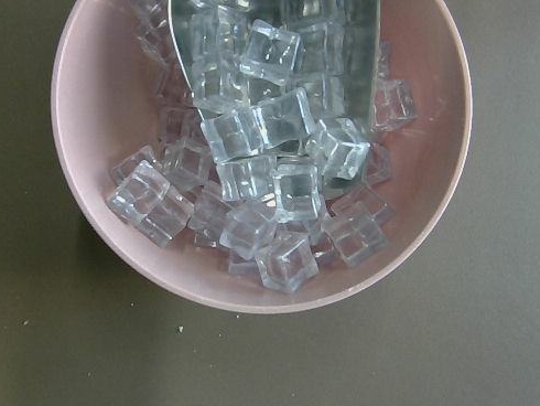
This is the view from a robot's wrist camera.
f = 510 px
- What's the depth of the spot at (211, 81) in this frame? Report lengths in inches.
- 9.9 inches
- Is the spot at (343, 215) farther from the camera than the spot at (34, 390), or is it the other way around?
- the spot at (34, 390)
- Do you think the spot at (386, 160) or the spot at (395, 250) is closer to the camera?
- the spot at (395, 250)
